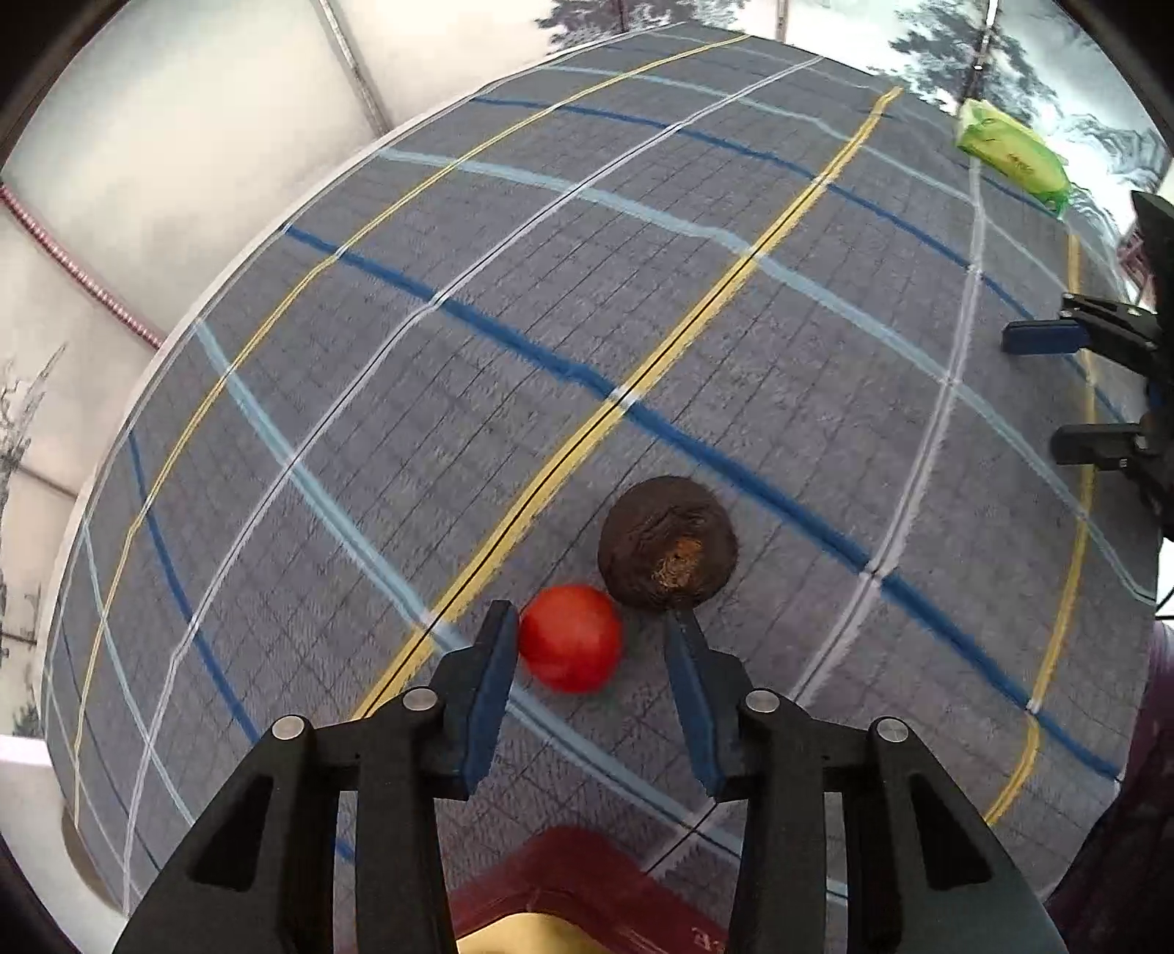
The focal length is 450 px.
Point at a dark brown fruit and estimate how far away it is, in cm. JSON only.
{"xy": [668, 541], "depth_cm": 11.8}
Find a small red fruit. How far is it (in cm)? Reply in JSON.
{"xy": [571, 637], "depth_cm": 11.2}
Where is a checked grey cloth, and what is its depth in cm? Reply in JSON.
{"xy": [514, 331], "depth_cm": 17.9}
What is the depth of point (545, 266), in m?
0.191
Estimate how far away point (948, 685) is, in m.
0.113
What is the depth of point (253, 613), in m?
0.153
